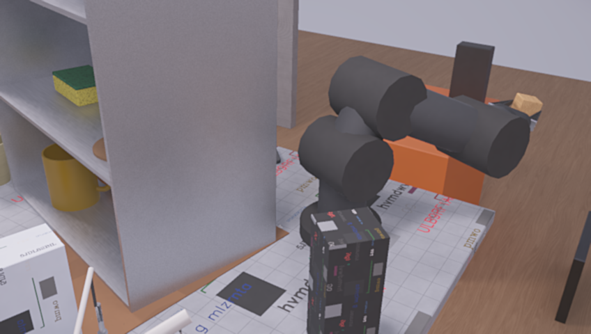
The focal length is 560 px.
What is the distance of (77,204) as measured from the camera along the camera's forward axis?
1.019 m

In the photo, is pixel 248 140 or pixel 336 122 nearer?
pixel 248 140

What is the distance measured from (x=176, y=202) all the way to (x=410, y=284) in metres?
0.380

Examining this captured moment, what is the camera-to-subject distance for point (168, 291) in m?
0.836

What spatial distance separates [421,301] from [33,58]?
2.634 ft

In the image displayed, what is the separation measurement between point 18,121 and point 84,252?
12.44 inches

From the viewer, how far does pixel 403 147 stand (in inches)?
80.58

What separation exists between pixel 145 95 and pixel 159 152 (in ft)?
0.269

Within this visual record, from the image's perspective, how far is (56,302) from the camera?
2.182 feet

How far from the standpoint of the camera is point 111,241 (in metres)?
0.945

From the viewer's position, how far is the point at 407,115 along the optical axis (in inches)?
34.69

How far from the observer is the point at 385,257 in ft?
2.173

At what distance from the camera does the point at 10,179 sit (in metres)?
1.135

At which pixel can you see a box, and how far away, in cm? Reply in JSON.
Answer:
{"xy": [346, 272], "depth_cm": 65.6}

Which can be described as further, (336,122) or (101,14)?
(336,122)

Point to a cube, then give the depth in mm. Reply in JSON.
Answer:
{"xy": [527, 104], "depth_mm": 1156}

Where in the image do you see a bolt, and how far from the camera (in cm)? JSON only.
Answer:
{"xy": [100, 320], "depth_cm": 60.2}

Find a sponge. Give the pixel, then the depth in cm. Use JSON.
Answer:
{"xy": [77, 84], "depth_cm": 92.4}

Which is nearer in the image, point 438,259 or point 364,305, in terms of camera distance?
point 364,305

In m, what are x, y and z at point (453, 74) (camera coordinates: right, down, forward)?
(0.671, -0.396, 2.392)

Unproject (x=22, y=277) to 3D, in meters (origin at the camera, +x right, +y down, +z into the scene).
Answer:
(-0.303, 0.123, 0.625)
